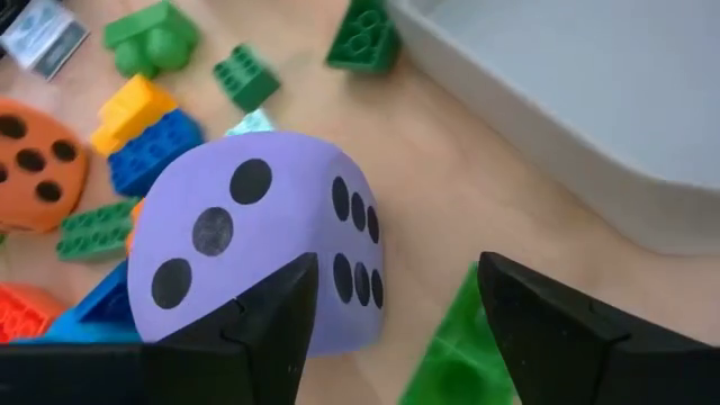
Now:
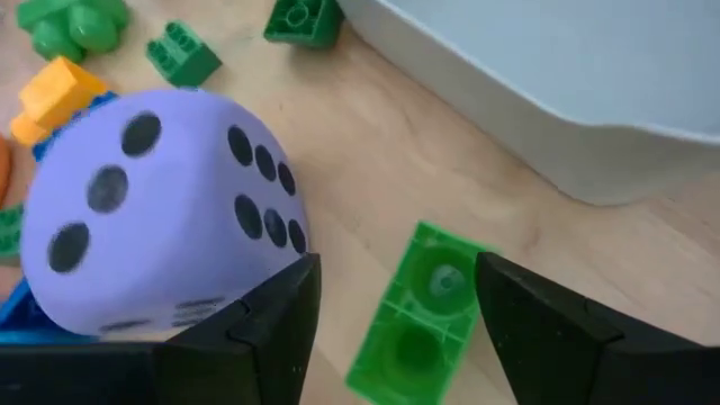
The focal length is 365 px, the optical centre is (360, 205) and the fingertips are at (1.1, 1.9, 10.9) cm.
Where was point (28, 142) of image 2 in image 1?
[105, 151]
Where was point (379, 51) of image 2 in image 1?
[438, 82]
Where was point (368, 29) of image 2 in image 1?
[429, 63]
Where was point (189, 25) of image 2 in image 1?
[253, 48]
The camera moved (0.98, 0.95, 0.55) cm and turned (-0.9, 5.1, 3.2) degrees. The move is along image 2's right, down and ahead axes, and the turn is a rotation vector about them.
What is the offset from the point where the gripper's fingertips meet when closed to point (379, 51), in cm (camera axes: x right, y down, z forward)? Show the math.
Match in image 1: (438, 82)
Lens distortion: small
Corrected for the turn = (438, 82) rotated by (0.9, -5.1, -3.2) degrees = (398, 74)
Disparity in y = 74 - 51 = 23 px
Pixels from centre = 74 - 205 = -131 px
Depth = (focal length * move down - pixels from centre * move ahead) / disparity = (365 * 0.95 - (-131) * 0.55) / 23 = (346.75 - (-72.05)) / 23 = 418.8 / 23 = 18.2 cm
Right of the camera = (x - centre x) * depth / focal length = (379 - 360) * 18.2 / 365 = 0.9 cm
Down from the camera = (y - centre y) * depth / focal length = (51 - 205) * 18.2 / 365 = -7.7 cm
Offset = (right, down, depth) - fingertips = (0.9, -7.7, 18.2) - (1.1, 1.9, 10.9) = (-0.2, -9.6, 7.3) cm
Between the fingers? no
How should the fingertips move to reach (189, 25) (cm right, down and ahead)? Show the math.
Match in image 1: (253, 48)
Lens distortion: small
Corrected for the turn = (253, 48) rotated by (0.9, -5.1, -3.2) degrees = (207, 43)
Disparity in x = 207 - 189 = 18 px
Pixels from centre = 207 - 360 = -153 px
Depth = (focal length * move right - pixels from centre * move ahead) / disparity = (365 * 0.98 - (-153) * 0.55) / 18 = (357.7 - (-84.15)) / 18 = 441.85 / 18 = 24.5 cm
Right of the camera ~ -11.7 cm
Down from the camera ~ -12.2 cm
Offset = (right, down, depth) - fingertips = (-11.7, -12.2, 24.5) - (1.1, 1.9, 10.9) = (-12.8, -14.1, 13.6) cm
Between the fingers? no
